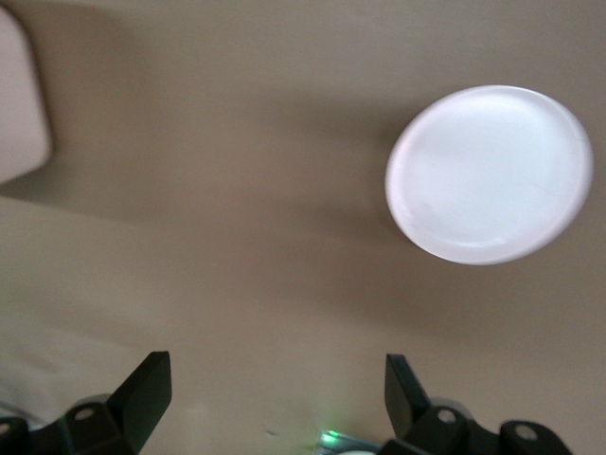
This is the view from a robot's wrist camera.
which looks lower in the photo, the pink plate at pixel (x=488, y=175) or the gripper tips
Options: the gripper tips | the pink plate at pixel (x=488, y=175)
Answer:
the gripper tips
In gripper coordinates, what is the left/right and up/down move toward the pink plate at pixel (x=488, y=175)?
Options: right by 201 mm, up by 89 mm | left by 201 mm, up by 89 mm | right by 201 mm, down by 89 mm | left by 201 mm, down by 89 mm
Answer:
right by 201 mm, up by 89 mm
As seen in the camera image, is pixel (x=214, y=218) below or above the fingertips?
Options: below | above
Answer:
above
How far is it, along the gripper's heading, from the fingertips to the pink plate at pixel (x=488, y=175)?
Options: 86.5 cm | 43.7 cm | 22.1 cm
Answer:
22.1 cm
